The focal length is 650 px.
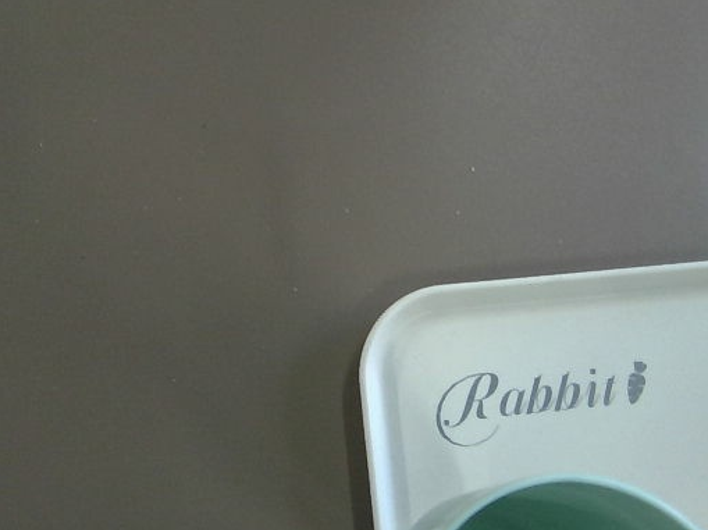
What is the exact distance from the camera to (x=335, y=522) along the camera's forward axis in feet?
0.80

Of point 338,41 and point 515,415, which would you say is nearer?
point 515,415

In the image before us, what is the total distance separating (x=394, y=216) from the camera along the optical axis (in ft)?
0.88

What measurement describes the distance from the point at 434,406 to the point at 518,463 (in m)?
0.04

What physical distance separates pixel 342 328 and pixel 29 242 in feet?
0.42

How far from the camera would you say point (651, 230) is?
0.27 m

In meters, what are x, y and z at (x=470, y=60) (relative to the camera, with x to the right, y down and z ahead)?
(0.051, -0.089, 0.283)

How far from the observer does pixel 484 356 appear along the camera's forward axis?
0.849 ft

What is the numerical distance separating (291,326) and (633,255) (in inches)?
5.75

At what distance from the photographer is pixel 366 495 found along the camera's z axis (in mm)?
247

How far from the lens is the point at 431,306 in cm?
25.9

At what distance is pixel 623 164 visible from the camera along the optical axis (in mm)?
279

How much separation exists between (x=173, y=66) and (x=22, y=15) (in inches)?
2.62

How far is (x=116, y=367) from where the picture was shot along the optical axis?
9.85 inches

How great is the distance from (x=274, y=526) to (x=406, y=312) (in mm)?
96

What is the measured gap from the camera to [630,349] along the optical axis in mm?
263

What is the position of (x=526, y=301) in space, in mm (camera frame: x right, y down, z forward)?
(70, 15, 264)

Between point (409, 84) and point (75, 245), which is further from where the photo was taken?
point (409, 84)

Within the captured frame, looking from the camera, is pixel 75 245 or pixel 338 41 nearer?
pixel 75 245

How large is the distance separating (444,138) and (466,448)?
0.420ft

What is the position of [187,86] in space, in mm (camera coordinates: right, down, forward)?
(-70, -74, 272)
